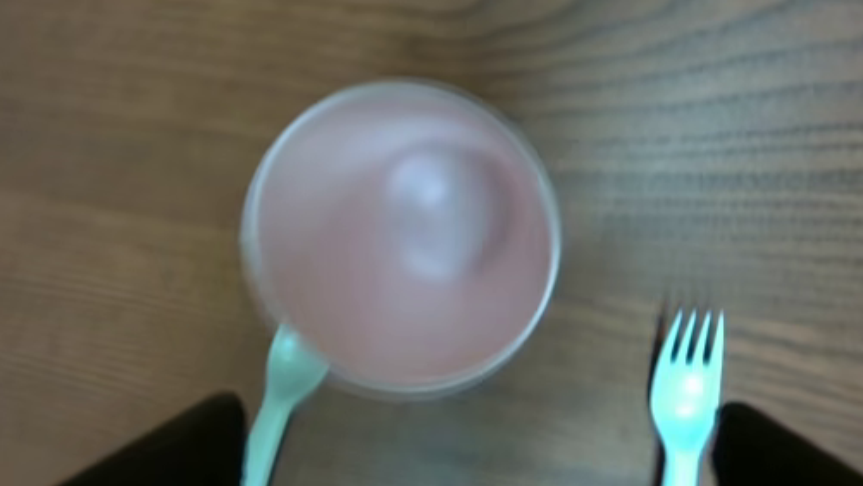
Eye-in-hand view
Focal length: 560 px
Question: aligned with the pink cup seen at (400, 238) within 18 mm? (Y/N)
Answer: N

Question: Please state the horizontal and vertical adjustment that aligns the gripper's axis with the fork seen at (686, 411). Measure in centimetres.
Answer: right 7.7 cm and down 8.4 cm

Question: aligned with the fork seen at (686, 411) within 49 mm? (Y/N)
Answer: N

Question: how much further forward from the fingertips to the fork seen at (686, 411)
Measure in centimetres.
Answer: approx. 8.7 cm

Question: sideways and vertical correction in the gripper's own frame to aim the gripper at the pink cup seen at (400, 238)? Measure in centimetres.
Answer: left 3.0 cm and down 2.4 cm

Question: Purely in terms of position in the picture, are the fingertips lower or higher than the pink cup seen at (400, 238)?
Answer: lower

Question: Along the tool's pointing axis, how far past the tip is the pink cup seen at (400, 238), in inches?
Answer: approx. 4.4 in

